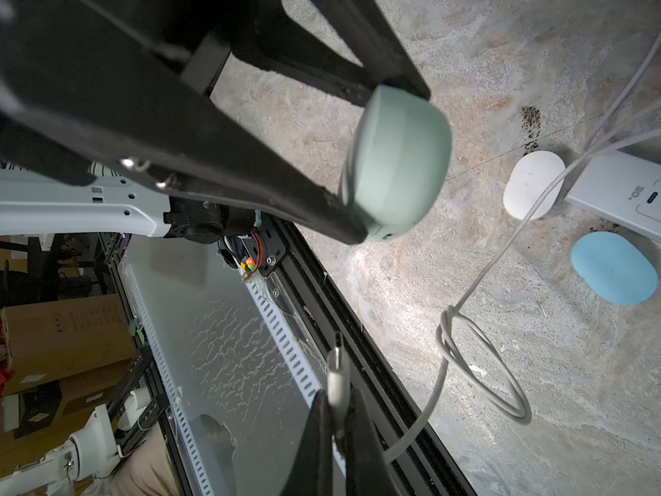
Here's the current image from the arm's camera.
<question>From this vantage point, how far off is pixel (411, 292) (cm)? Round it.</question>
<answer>33cm.</answer>
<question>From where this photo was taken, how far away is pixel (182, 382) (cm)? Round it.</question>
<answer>62cm.</answer>
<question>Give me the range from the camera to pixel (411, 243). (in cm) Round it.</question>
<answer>33cm.</answer>
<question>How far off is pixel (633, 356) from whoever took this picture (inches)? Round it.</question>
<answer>9in.</answer>
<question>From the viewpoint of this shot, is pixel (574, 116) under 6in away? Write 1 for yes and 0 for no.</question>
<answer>0</answer>
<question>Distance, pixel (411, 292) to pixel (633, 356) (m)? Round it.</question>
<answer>0.19m.</answer>
